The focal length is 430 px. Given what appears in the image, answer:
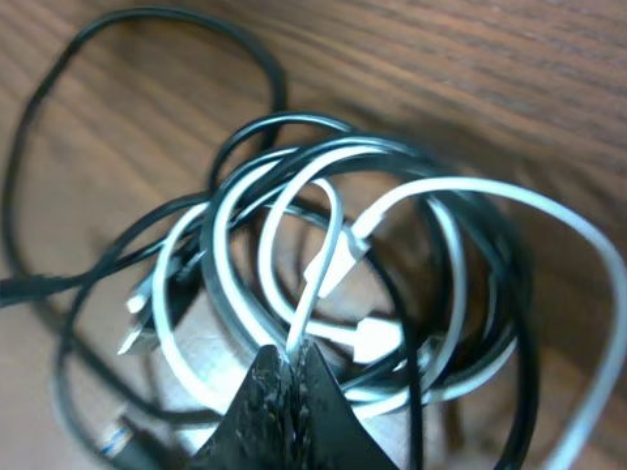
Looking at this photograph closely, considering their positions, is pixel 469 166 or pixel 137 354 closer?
pixel 469 166

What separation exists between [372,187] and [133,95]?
11.4 cm

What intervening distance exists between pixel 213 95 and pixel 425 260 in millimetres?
103

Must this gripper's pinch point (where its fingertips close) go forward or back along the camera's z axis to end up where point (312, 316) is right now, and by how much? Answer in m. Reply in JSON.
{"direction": "forward", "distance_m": 0.051}

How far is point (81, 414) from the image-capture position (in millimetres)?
174

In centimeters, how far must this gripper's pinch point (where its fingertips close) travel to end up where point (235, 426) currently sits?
3.3

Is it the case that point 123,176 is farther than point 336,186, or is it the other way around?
point 123,176

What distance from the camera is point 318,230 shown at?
14.8cm

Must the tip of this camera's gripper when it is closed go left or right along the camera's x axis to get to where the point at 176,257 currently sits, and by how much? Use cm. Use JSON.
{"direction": "left", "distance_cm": 4.2}

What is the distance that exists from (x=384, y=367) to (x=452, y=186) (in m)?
0.06

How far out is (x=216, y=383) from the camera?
15.6 centimetres

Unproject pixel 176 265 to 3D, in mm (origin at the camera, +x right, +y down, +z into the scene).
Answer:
(-50, 11, 152)

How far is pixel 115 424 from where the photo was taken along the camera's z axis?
168 mm

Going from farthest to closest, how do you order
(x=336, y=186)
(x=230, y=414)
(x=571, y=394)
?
(x=336, y=186) → (x=571, y=394) → (x=230, y=414)

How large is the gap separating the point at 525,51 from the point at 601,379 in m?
0.10

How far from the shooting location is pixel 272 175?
0.14 metres

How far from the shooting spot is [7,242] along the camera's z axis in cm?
19.7

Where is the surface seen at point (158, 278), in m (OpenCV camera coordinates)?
(-0.055, 0.016, 0.146)

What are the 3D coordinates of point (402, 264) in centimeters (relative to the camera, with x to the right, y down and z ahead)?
(2.8, 0.9, 13.8)

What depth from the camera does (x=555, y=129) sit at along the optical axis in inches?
5.08

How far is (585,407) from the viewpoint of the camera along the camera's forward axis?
0.12 m

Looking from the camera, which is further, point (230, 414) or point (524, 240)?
point (524, 240)

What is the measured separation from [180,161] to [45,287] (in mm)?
86

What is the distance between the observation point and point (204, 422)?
0.15 metres

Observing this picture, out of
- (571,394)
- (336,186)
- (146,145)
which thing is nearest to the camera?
(571,394)

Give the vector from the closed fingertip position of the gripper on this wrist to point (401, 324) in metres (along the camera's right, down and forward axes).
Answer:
(0.035, -0.007, 0.036)

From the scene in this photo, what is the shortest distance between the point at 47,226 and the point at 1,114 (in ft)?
0.24
